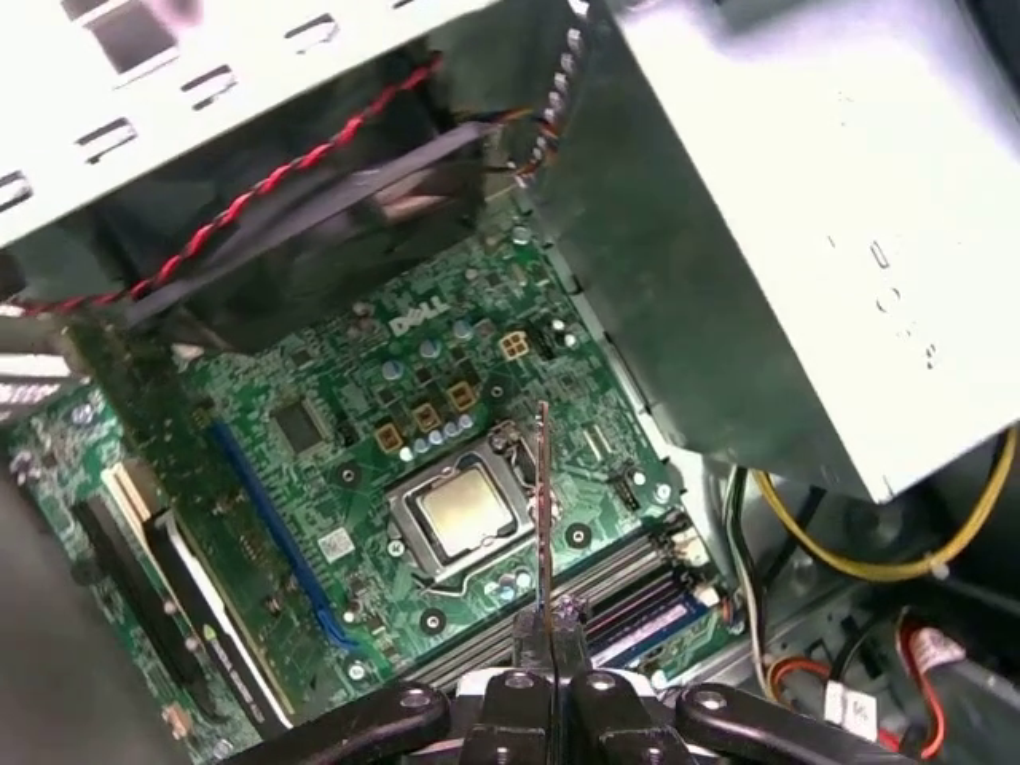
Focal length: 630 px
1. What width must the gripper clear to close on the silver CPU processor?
2.2 inches
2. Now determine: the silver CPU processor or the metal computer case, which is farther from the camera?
the silver CPU processor
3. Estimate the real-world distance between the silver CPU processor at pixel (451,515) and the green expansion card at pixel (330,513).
2.1 inches
